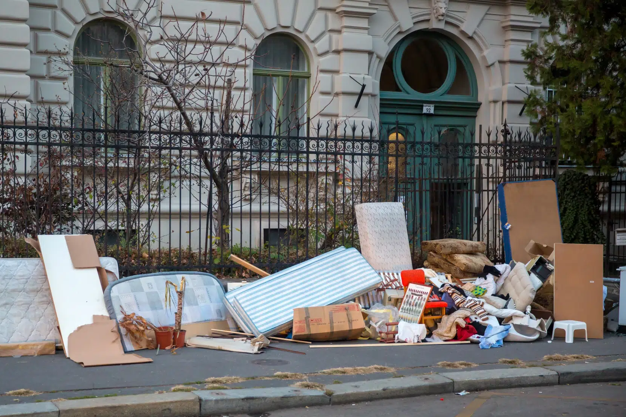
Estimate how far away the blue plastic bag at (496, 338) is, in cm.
827.3
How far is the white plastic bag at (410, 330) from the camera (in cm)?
833.6
